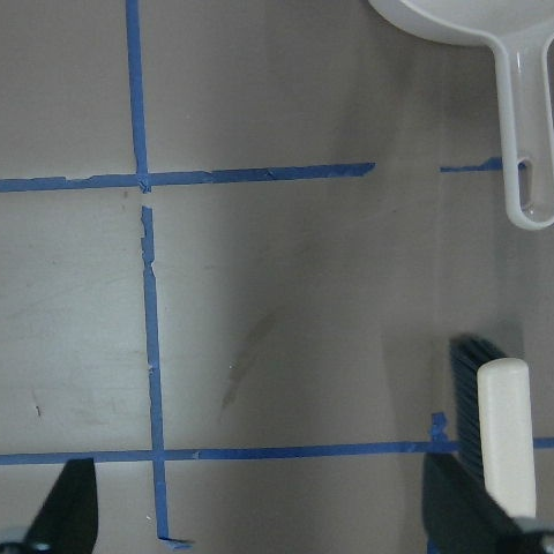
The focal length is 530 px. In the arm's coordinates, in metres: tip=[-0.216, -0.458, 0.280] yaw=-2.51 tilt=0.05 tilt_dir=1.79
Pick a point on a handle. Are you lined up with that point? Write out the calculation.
Handle: at (523, 83)
Where the gripper would land: (236, 294)
Gap right in the picture ≈ 0.189 m
Gap up in the picture ≈ 0.154 m
Picture right, in the arm's axes = (cos(yaw), sin(yaw)) = (cos(-2.51), sin(-2.51)) = (-0.807, -0.590)
Picture up, in the arm's axes = (-sin(yaw), cos(yaw)) = (0.590, -0.807)
Move = gap right × picture right + gap up × picture up = 0.189 × (-0.807, -0.590) + 0.154 × (0.590, -0.807) = (-0.062, -0.236) m
Target = tip + move = (-0.216, -0.458) + (-0.062, -0.236) = (-0.278, -0.694) m
Length of the move = √((-0.062)² + (-0.236)²) = 0.244 m
Lined up (within 0.02 m)? 0.244 ≥ 0.02, so no
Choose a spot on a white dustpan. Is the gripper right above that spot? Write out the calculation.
White dustpan: at (517, 29)
Where the gripper would land: (236, 294)
Gap right in the picture ≈ 0.211 m
Gap up in the picture ≈ 0.204 m
Picture right, in the arm's axes = (cos(yaw), sin(yaw)) = (cos(-2.51), sin(-2.51)) = (-0.807, -0.590)
Picture up, in the arm's axes = (-sin(yaw), cos(yaw)) = (0.590, -0.807)
Move = gap right × picture right + gap up × picture up = 0.211 × (-0.807, -0.590) + 0.204 × (0.590, -0.807) = (-0.050, -0.289) m
Target = tip + move = (-0.216, -0.458) + (-0.050, -0.289) = (-0.266, -0.747) m
Length of the move = √((-0.050)² + (-0.289)²) = 0.293 m
Lined up (within 0.02 m)? 0.293 ≥ 0.02, so no
